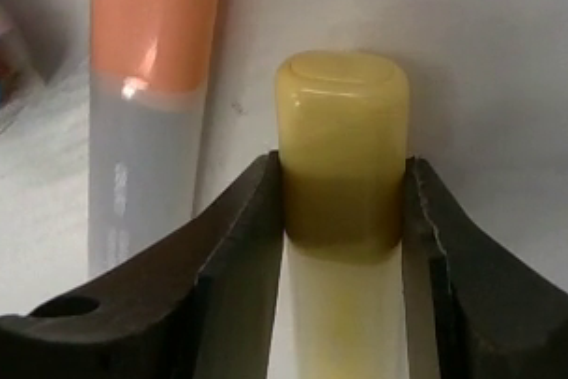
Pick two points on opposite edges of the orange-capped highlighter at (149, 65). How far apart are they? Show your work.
Physical span ≈ 2.3 cm
Opposite edges: (90, 64), (210, 67)
Apparent span = sqrt((210 - 90)^2 + (67 - 64)^2) = 120 px
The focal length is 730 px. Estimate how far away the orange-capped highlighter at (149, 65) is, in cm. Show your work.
Distance = focal length * physical span / apparent span = 730 * 2.3 / 120 = 14.0 cm
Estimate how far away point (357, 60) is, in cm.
13.3
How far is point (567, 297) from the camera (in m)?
0.080
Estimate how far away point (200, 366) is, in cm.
7.1
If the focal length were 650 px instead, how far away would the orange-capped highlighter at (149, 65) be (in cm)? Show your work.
Distance = focal length * physical span / apparent span = 650 * 2.3 / 120 = 12.5 cm
